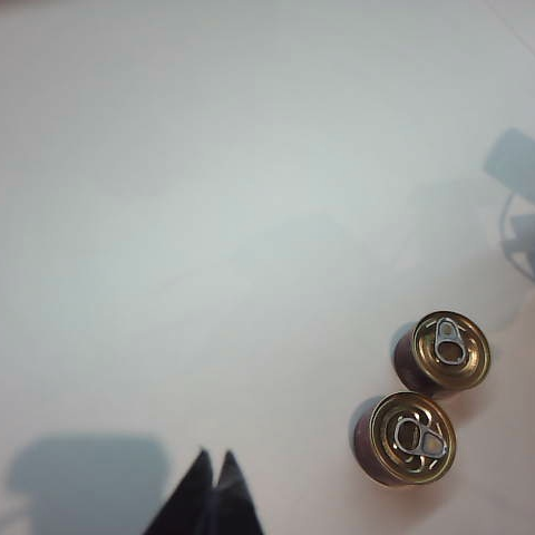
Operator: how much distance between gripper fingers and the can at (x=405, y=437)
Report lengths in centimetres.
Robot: 23.9 cm.
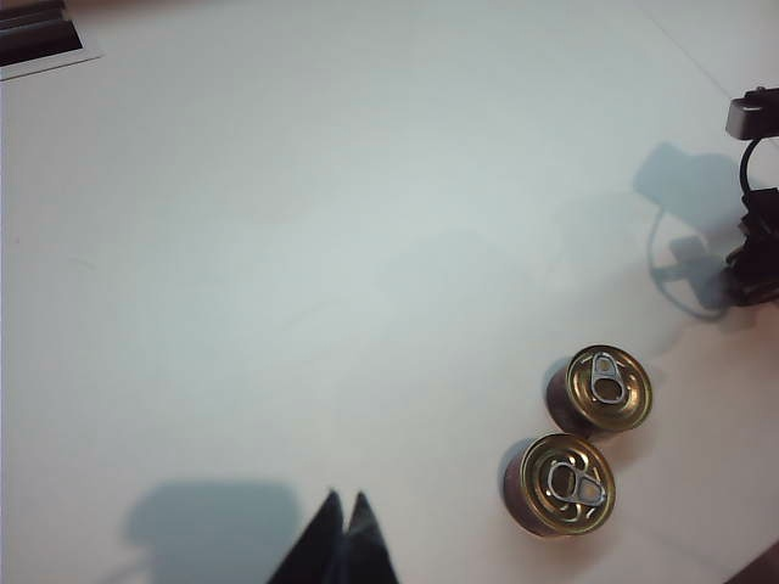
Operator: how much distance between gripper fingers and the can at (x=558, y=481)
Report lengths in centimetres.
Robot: 24.2 cm.
